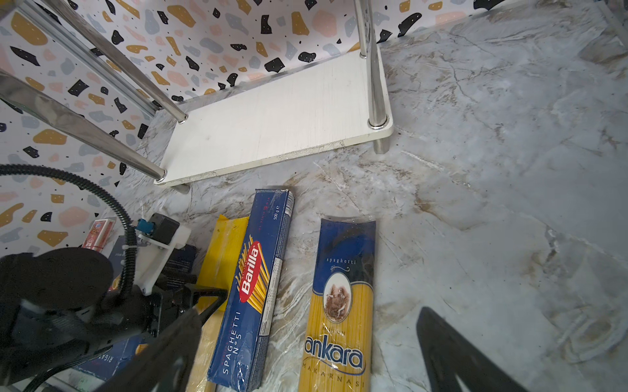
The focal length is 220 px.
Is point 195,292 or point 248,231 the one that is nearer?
point 195,292

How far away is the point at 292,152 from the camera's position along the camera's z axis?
368 millimetres

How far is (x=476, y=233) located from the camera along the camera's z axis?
0.28m

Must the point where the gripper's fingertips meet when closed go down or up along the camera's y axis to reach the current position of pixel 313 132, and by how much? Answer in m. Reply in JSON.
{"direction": "up", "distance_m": 0.148}

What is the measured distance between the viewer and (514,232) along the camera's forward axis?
0.27 m

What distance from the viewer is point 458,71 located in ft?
1.29

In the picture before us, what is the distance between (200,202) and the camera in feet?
1.63

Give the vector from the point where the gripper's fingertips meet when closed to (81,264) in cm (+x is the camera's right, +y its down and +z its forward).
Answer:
(-20.5, 0.8, 10.3)

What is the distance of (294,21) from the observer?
1.725ft

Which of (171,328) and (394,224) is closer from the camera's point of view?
(171,328)

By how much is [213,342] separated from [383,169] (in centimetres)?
35.8

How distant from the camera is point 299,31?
0.54 meters

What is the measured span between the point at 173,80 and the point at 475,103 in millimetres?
822

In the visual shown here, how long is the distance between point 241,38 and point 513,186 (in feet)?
2.12

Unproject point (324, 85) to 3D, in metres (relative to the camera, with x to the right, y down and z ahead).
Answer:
(0.028, -0.190, 0.410)

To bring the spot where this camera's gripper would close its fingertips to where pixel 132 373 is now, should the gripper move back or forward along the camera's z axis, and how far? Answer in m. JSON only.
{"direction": "back", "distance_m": 0.033}

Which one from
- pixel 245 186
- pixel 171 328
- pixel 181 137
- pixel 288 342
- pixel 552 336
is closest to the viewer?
pixel 171 328

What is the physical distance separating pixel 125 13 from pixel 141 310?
2.242ft

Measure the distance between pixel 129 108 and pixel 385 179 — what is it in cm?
89.3

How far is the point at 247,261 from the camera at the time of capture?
33.6 centimetres

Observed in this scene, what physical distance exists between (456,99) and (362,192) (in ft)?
0.71

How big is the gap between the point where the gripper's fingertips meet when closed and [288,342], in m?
0.25

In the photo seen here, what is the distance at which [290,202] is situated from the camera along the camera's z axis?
14.94 inches

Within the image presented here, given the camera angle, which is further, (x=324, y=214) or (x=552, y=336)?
(x=324, y=214)

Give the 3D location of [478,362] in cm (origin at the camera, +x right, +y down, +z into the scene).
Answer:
(5.0, 4.7, 6.5)

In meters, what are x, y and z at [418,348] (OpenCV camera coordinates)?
(0.126, 0.165, 0.253)

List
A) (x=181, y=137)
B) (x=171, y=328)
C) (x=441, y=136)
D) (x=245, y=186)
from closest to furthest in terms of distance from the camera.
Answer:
(x=171, y=328) < (x=441, y=136) < (x=245, y=186) < (x=181, y=137)
